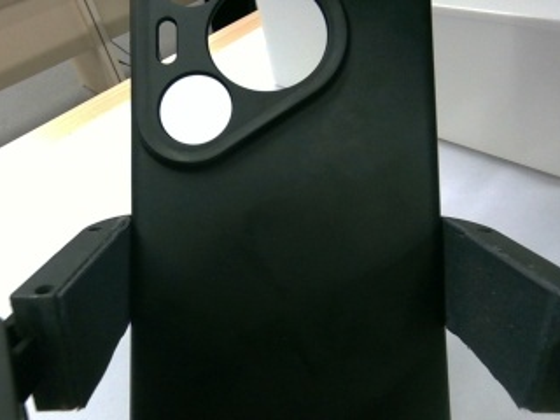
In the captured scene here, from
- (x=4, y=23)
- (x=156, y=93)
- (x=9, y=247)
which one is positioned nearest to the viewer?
(x=156, y=93)

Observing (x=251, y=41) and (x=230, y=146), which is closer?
(x=230, y=146)

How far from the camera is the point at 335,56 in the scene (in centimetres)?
8.8

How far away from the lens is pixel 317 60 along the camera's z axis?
0.31 metres

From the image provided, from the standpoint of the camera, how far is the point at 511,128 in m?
0.25

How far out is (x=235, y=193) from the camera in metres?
0.08

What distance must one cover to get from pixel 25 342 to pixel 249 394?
5.0 centimetres

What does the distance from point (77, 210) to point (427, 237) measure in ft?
0.90

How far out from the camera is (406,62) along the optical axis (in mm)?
91

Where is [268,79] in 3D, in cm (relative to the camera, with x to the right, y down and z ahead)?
(-1.3, -13.5, 39.3)

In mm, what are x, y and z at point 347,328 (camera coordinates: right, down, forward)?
(15, 27, 87)

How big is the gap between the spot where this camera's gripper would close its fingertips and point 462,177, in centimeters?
19.4

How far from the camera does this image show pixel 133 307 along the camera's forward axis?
8.7 cm

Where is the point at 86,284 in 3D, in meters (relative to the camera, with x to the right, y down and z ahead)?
(-0.037, 0.014, 0.069)

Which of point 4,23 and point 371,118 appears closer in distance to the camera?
point 371,118

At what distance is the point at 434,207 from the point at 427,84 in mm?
29

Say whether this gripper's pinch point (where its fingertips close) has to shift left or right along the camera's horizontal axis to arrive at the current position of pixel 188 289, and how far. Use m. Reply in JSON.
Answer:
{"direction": "left", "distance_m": 0.022}

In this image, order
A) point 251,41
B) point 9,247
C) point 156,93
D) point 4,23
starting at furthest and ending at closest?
point 4,23
point 251,41
point 9,247
point 156,93

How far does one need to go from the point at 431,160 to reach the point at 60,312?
0.08m

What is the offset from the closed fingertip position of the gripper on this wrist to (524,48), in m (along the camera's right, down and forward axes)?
(0.129, -0.094, 0.098)

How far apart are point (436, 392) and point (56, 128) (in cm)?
45.7

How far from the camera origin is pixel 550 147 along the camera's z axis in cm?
23.8

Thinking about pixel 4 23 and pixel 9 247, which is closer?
pixel 9 247

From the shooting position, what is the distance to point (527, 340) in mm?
66

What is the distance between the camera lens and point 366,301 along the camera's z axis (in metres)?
0.09

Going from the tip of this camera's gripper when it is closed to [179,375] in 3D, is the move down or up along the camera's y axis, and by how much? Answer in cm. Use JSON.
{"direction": "down", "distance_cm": 3.1}

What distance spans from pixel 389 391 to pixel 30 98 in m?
2.44
